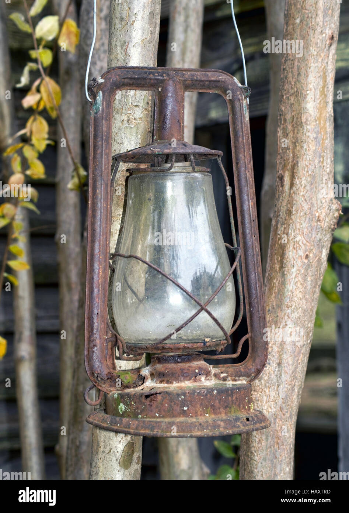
Is the kerosene lantern at 171,269 nearer than 40 cm to the camera or not? (Y/N)
=> N
Report the depth value at the lantern base rim at 181,425. Answer in centimetres.
=> ~72.6 cm
Is the spot at pixel 256,326 less than 200 cm from the camera? (Y/N)
=> Y
How long would a straight line from the lantern base rim at 181,425 to the kerosene lantern at 171,269 be, in centimetres?
=> ~13.1 cm
Range to the spot at pixel 254,421, in centimetres?
=> ~74.9 cm
What's the distance from my viewpoint to the spot at pixel 99,242, in centimetres?
=> ~74.9 cm
Is the spot at pixel 179,426 less than 40 cm out from the lens? (Y/N)
=> N
